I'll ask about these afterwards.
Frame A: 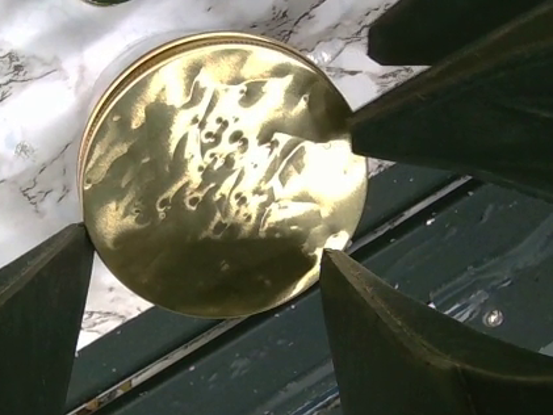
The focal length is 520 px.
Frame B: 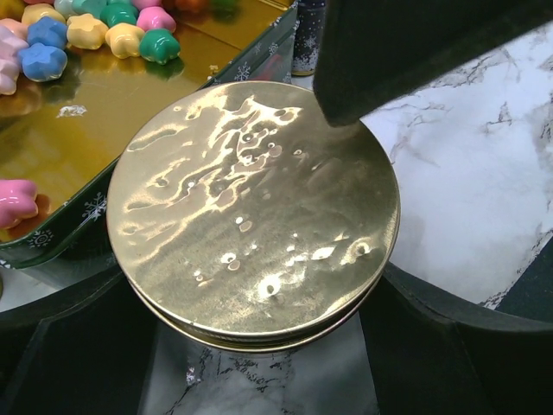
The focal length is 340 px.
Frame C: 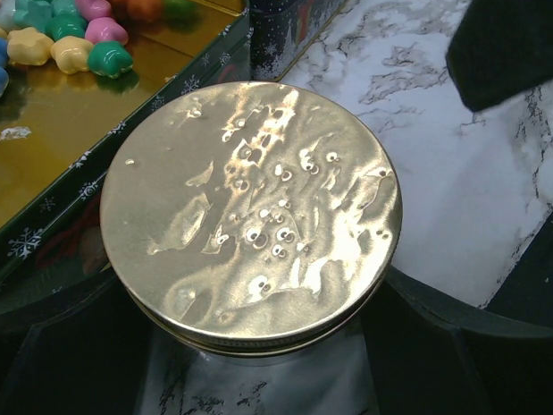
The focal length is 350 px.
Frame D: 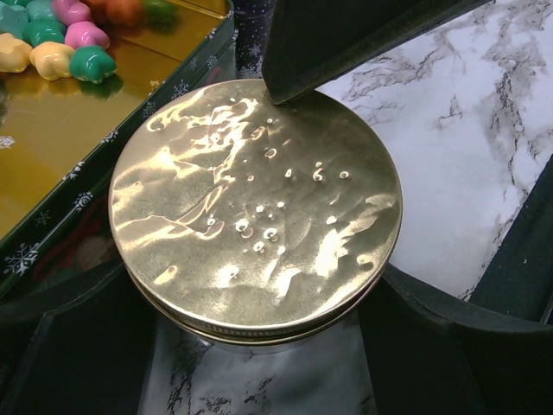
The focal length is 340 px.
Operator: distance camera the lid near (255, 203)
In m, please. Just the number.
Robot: 0.091
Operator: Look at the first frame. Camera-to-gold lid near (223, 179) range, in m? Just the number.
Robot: 0.142
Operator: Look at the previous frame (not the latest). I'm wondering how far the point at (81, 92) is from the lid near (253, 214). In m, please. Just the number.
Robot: 0.162
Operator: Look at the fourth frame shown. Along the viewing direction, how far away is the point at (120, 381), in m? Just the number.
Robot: 0.090
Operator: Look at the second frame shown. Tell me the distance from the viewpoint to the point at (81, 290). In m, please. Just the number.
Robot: 0.095
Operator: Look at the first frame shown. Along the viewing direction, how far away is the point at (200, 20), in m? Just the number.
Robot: 0.192
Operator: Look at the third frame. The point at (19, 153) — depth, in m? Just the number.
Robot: 0.172
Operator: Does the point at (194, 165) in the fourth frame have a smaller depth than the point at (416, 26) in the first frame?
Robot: Yes.
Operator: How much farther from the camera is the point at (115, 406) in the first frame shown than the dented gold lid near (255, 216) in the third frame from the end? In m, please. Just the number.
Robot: 0.148
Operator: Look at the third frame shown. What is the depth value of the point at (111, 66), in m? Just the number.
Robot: 0.194
